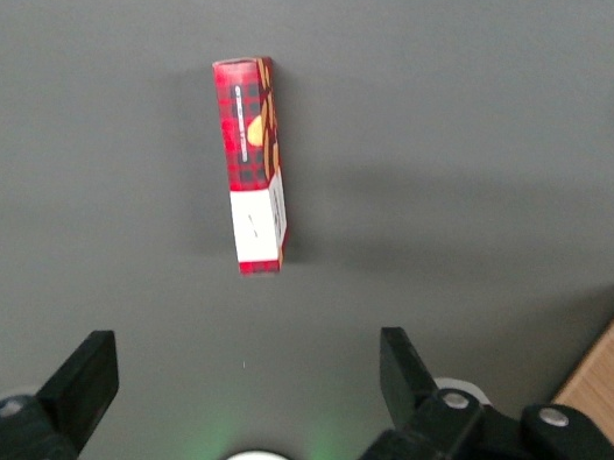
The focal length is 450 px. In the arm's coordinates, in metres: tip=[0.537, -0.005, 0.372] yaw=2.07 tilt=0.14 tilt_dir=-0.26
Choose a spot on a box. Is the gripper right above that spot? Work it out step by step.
Box: at (242, 78)
Where the gripper would land: (295, 147)
Gap right in the image ~ -0.041 m
Gap up in the image ~ 0.081 m
Image right, in the arm's axes = (cos(yaw), sin(yaw)) = (cos(2.07), sin(2.07)) = (-0.479, 0.878)
Image up, in the arm's axes = (-sin(yaw), cos(yaw)) = (-0.878, -0.479)
Move = gap right * image right + gap up * image up = -0.041 * (-0.479, 0.878) + 0.081 * (-0.878, -0.479) = (-0.051, -0.075) m
Target = tip + move = (0.537, -0.005) + (-0.051, -0.075) = (0.486, -0.080) m
Distance to move = sqrt((-0.051)**2 + (-0.075)**2) = 0.091 m
Lined up (within 0.02 m)? 0.091 >= 0.02, so no
